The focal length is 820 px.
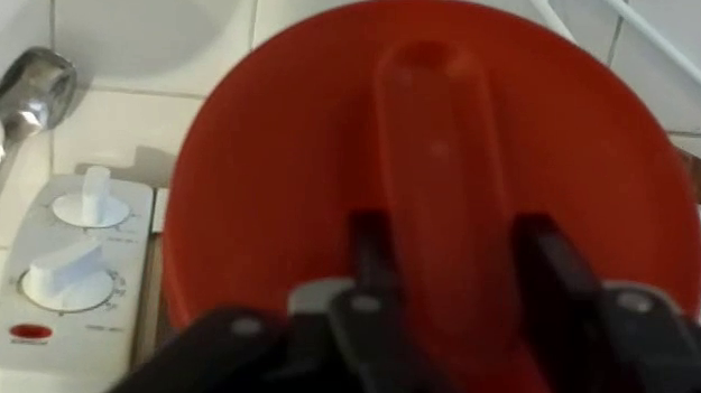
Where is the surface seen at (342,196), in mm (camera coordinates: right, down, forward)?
(-2, 0, 171)

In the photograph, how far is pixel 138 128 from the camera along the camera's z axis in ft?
1.60

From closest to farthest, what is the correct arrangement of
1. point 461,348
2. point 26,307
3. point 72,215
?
point 461,348
point 26,307
point 72,215

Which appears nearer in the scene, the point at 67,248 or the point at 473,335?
the point at 473,335

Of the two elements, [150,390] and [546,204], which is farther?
[546,204]

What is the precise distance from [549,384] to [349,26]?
3.55 inches

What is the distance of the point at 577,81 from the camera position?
0.19m

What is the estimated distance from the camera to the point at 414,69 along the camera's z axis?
17.9cm

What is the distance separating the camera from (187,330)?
0.12 m

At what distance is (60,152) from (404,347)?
42.2cm

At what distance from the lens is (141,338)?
0.36m

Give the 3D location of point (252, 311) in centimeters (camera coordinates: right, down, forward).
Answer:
(-1.5, 1.7, 12.2)

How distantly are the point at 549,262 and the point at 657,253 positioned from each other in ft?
0.14

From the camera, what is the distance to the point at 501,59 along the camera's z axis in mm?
190

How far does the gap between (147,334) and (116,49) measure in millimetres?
183

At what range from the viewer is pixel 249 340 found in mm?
116

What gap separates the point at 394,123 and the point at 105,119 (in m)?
0.35

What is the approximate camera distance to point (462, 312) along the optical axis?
0.508 feet

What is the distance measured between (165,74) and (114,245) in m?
0.12

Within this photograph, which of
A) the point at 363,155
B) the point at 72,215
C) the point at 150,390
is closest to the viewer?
the point at 150,390

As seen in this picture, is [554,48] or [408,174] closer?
[408,174]

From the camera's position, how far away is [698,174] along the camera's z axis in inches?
21.25

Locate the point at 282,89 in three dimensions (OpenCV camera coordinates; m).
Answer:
(-0.015, -0.024, 0.181)
